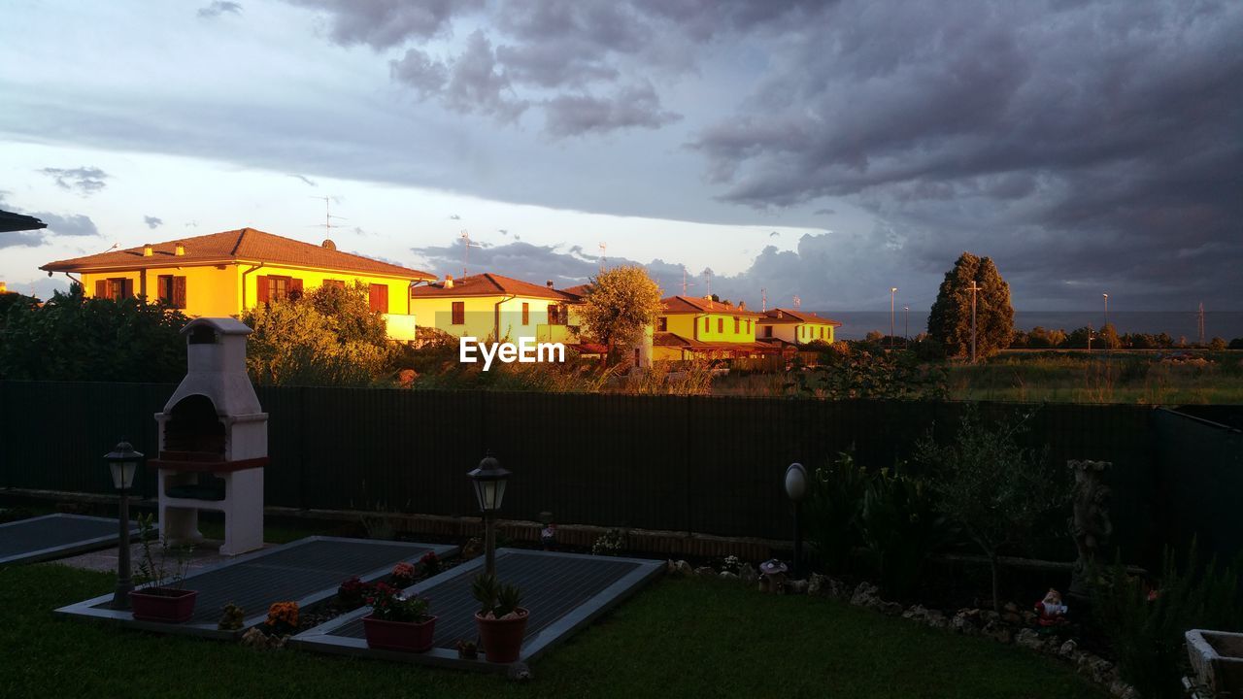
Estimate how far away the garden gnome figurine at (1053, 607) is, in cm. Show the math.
Edge pixels: (1051, 587), (1051, 626)
True span ~ 31.8 cm
Span in pixels = 626 - 587 = 39 px
Focal length ~ 840 px
Depth = focal length * true span / span in pixels = 840 * 31.8 / 39 = 684.9 cm
